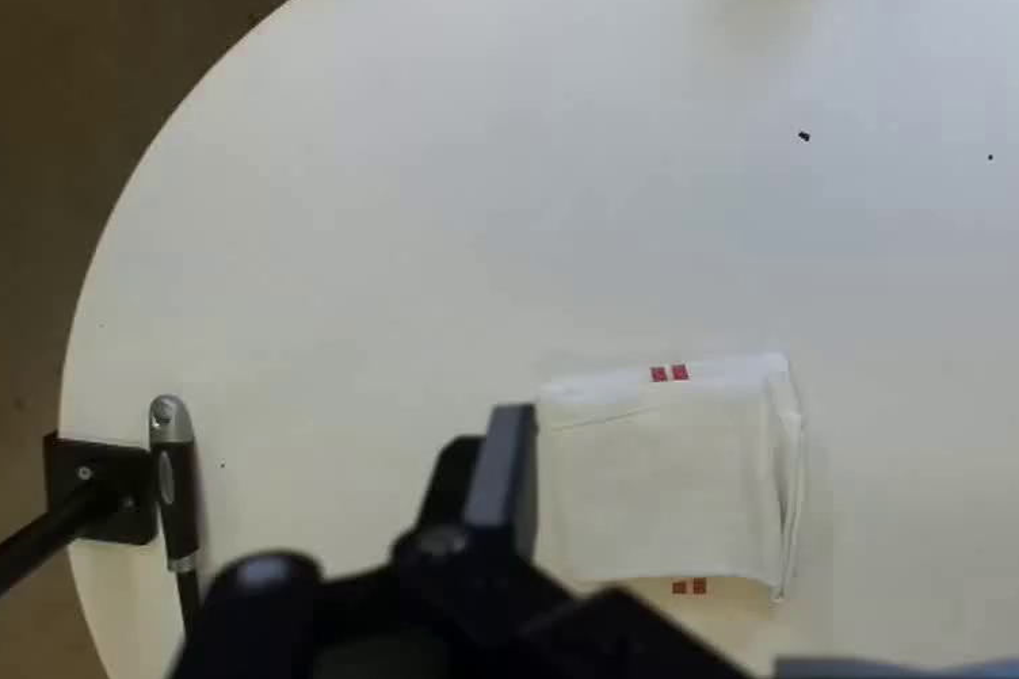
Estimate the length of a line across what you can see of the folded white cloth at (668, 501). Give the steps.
Actual span: about 15.3 cm
Endpoints: (668, 579), (670, 368)
Span in pixels = sqrt((670 - 668)^2 + (579 - 368)^2) = 211 px
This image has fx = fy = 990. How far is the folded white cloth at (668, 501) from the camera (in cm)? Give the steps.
Depth = focal length * actual span / span in pixels = 990 * 15.3 / 211 = 71.8 cm
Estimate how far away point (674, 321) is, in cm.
67.8
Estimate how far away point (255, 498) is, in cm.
73.6
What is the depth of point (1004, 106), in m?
0.628
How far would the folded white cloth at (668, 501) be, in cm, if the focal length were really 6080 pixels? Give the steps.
Depth = focal length * actual span / span in pixels = 6080 * 15.3 / 211 = 440.9 cm
